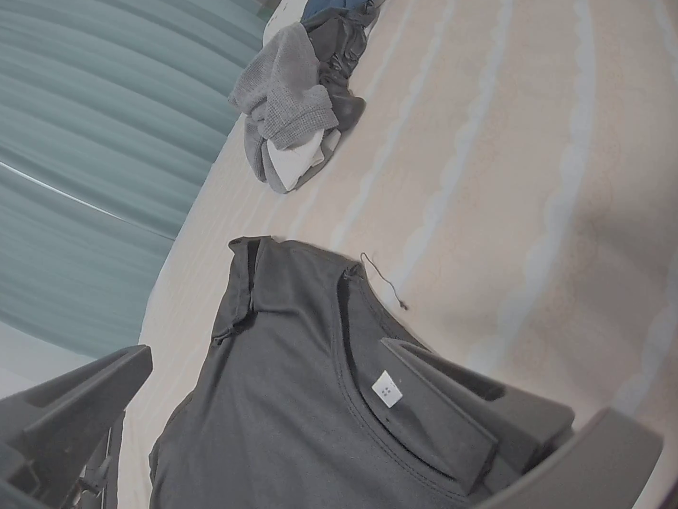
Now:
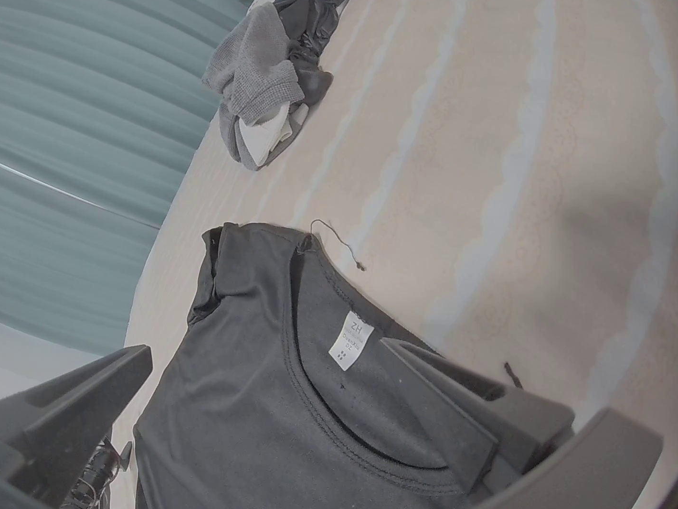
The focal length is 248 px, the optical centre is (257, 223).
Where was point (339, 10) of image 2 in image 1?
[367, 31]
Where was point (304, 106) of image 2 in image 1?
[337, 132]
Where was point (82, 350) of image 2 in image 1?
[91, 356]
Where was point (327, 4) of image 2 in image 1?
[356, 25]
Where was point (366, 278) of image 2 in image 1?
[411, 317]
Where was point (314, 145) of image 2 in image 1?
[349, 174]
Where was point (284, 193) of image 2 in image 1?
[318, 221]
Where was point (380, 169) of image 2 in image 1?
[423, 208]
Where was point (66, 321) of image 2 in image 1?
[76, 328]
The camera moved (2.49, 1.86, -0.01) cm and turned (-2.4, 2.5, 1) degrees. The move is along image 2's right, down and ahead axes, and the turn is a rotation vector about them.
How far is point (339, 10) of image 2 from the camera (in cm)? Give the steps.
In image 1: (367, 31)
Lens distortion: too large to triangulate
Estimated depth ≈ 31.3 cm
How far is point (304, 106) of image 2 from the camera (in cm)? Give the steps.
In image 1: (337, 132)
Lens distortion: too large to triangulate
Estimated depth ≈ 28.1 cm
